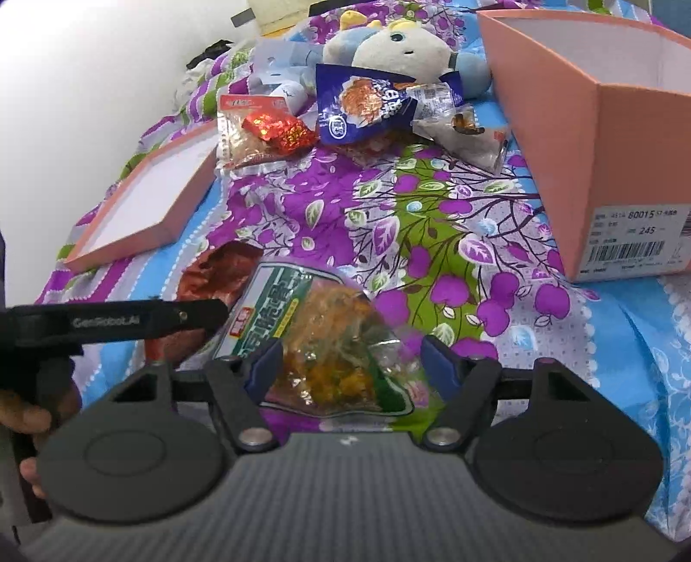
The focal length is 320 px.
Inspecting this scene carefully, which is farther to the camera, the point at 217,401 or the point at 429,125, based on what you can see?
the point at 429,125

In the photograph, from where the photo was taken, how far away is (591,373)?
0.382ft

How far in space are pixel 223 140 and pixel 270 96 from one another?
12.5 centimetres

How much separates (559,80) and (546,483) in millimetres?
162

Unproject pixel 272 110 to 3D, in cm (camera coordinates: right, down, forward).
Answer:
(-10.9, -21.6, 39.6)

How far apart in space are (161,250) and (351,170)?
0.24 m

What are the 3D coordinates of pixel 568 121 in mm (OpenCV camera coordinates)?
(105, -70, 116)

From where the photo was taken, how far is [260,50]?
1.540ft

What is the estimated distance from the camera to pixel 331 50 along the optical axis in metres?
0.40

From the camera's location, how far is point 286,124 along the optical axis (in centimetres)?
38.1

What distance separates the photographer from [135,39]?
111.2cm

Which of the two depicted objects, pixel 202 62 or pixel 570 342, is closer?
pixel 570 342

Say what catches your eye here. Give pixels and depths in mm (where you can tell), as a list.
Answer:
- brown-red bag (216,276): 229 mm
- open pink box (622,142)

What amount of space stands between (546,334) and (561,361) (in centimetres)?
1.6

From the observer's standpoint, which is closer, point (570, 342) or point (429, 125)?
point (570, 342)

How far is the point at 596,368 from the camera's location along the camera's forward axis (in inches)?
4.59

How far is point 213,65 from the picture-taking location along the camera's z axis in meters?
0.78

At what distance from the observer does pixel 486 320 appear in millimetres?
157
